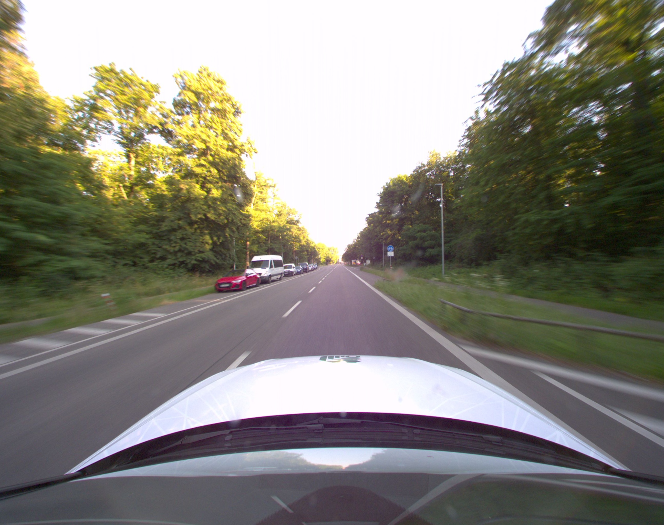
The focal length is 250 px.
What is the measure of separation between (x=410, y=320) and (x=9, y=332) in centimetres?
1090

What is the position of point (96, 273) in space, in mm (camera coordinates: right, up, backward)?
(-13163, -701, -13608)

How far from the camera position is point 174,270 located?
19815mm

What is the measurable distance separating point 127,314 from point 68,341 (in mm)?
3312

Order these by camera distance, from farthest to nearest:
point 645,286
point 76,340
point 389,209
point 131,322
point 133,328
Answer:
point 389,209 > point 645,286 > point 131,322 > point 133,328 > point 76,340

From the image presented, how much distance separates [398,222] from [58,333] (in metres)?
36.7

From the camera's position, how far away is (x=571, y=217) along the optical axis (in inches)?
436

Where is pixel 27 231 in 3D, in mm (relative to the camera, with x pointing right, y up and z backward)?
(-13801, 1313, -11096)

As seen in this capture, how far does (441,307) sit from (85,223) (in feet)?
74.4

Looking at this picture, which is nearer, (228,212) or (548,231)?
(548,231)

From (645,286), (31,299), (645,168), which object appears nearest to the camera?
(645,286)

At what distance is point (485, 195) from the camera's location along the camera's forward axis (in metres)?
16.1

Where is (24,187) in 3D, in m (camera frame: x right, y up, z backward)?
(-13.94, 3.24, -11.08)

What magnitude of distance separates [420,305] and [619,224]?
11545mm

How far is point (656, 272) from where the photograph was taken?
26.2 ft

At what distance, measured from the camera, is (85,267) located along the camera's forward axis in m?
13.2

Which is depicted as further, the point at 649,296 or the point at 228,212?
the point at 228,212

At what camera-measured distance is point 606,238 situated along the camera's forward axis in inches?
456

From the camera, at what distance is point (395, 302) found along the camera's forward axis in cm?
915

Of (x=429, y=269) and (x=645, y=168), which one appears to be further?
(x=429, y=269)

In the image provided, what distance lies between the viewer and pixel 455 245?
968 inches

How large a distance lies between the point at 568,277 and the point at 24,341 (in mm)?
18054

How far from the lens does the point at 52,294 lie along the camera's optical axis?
11.8 metres
